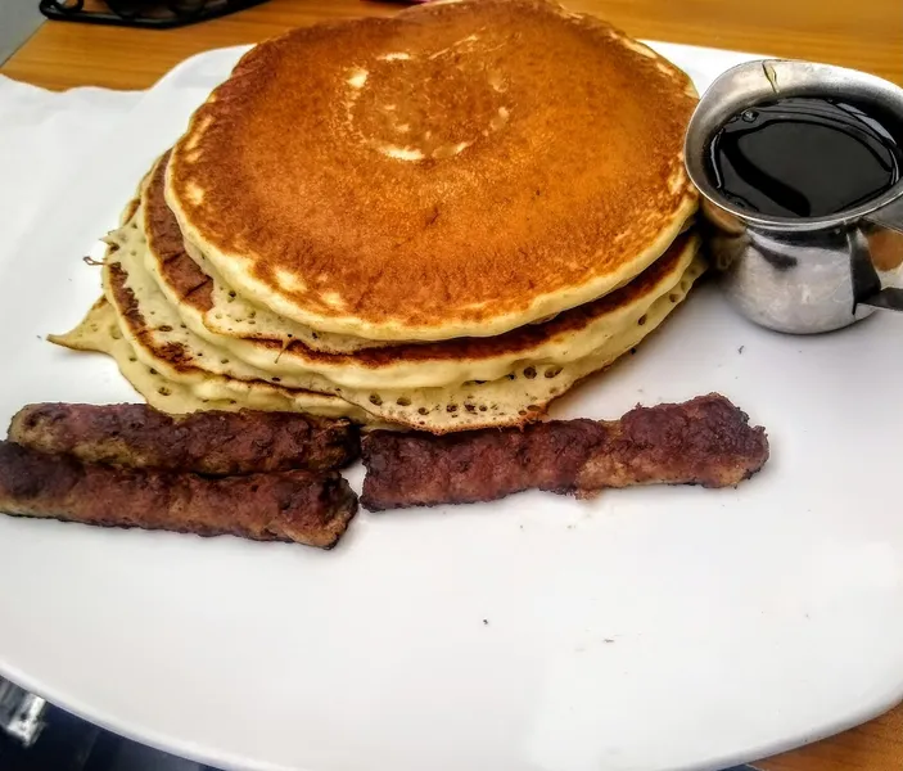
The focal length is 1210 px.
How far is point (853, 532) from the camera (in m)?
0.260
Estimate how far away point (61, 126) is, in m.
0.392
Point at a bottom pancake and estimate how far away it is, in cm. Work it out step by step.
Location: (184, 393)
Endpoints: (48, 337), (369, 422)
Apparent span = sqrt((369 - 48)^2 + (422 - 337)^2) = 332 px
Actual span ≈ 8.2 cm
Distance from the camera = focal length * actual span / apparent span = 1210 * 8.2 / 332 = 29.9 cm
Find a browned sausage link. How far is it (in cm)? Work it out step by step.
Location: (565, 456)
Endpoints: (365, 479), (766, 441)
Apparent span = sqrt((766 - 365)^2 + (479 - 441)^2) = 403 px
Actual span ≈ 9.1 cm
Distance from the camera = focal length * actual span / apparent span = 1210 * 9.1 / 403 = 27.3 cm
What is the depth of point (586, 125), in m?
0.299
